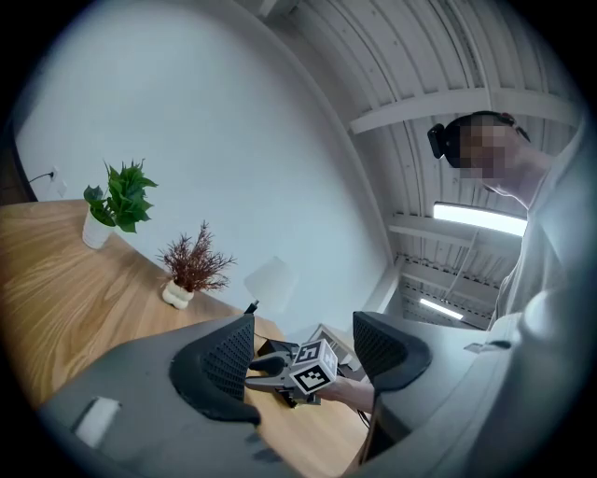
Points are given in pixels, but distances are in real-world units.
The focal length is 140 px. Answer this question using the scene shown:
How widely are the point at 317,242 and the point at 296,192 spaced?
55.6 centimetres

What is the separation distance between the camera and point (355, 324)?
97 millimetres

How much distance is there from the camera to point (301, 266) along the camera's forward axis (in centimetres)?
141.7

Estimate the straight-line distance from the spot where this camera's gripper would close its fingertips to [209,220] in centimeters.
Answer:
103.6

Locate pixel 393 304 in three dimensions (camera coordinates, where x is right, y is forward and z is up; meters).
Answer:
(2.439, 3.092, -1.710)

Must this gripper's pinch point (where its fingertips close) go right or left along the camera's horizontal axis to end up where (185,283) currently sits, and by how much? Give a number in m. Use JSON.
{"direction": "left", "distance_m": 0.376}

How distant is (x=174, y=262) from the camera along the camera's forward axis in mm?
354

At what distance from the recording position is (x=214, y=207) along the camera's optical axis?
0.896m

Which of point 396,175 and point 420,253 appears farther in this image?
point 420,253

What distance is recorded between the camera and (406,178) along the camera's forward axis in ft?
5.310

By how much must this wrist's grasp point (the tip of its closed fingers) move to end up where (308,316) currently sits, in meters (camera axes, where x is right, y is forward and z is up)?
(0.100, 1.534, -0.926)

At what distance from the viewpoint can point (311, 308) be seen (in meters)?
1.634

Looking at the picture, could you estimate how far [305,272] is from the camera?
1458 mm

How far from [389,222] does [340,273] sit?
49.73 inches

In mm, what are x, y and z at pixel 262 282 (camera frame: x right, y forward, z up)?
(-141, 511, -163)

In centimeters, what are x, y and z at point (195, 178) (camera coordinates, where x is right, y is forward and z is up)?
(-71.1, 78.8, 41.5)

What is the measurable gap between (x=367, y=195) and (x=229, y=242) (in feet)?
5.804

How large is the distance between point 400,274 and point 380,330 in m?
3.344

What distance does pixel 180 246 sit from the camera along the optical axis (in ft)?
1.195

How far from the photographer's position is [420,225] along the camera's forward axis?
1743 mm

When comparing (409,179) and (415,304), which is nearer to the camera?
(409,179)

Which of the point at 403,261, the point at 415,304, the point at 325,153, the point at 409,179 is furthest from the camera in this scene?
the point at 415,304

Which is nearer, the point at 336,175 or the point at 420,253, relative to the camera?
the point at 336,175

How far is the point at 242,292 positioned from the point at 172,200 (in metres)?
0.899

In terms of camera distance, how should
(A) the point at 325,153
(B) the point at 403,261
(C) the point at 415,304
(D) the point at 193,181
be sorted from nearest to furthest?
(D) the point at 193,181 → (A) the point at 325,153 → (B) the point at 403,261 → (C) the point at 415,304

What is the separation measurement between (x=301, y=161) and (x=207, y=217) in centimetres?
92.2

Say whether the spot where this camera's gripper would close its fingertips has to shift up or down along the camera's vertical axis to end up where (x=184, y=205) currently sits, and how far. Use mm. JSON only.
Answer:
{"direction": "up", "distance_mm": 281}
